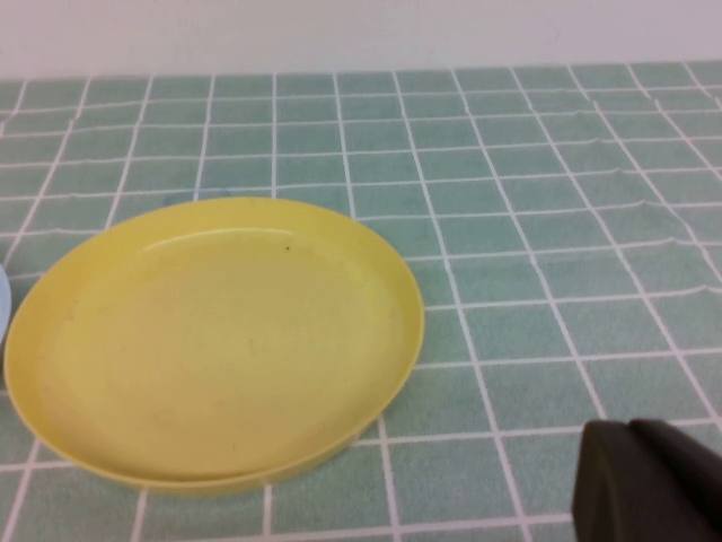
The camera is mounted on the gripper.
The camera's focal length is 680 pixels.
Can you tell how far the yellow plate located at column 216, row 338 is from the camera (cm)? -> 33.3 cm
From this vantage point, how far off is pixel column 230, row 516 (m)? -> 0.263 m
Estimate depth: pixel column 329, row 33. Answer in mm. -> 547 mm
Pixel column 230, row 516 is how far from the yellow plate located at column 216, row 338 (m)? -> 0.096 m
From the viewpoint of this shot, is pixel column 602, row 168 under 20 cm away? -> no
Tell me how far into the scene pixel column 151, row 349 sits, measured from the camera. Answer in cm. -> 32.6 cm
